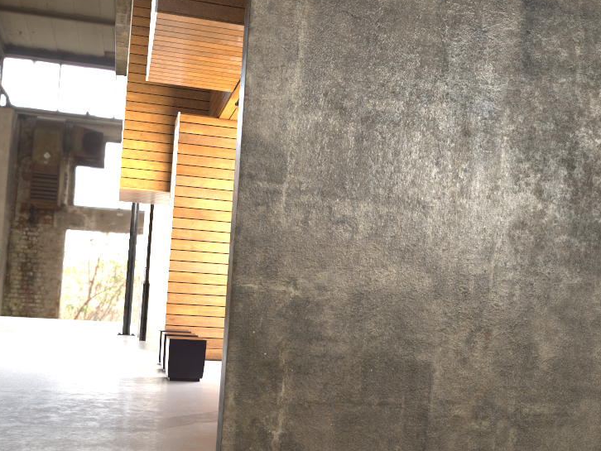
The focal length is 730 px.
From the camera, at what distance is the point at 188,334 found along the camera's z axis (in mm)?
7688

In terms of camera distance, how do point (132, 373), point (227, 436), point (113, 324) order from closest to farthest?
point (227, 436) → point (132, 373) → point (113, 324)

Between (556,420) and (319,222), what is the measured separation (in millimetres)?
1476

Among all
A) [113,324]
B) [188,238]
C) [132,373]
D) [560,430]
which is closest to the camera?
[560,430]

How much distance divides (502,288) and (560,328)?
359 mm

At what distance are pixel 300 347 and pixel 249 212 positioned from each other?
0.62 m

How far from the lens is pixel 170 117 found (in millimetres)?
10444

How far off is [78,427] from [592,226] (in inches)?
118

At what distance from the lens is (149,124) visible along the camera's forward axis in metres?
10.4

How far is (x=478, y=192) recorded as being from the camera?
3402mm

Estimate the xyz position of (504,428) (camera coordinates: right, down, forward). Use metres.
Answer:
(0.94, 0.94, 3.33)

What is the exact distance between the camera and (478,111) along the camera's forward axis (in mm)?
3436

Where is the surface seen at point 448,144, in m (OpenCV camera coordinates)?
(0.68, -0.37, 3.39)

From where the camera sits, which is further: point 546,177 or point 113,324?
point 113,324

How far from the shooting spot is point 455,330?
332 centimetres

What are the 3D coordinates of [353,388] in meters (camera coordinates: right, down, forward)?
(0.23, 0.71, 3.18)

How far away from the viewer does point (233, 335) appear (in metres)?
3.07

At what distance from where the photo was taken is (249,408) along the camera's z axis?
10.0 feet

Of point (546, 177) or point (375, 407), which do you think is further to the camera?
point (546, 177)

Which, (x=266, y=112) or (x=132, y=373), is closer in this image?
(x=266, y=112)

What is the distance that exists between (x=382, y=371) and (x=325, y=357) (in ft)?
0.88

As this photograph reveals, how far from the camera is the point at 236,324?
3077 millimetres

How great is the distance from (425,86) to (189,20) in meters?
3.32
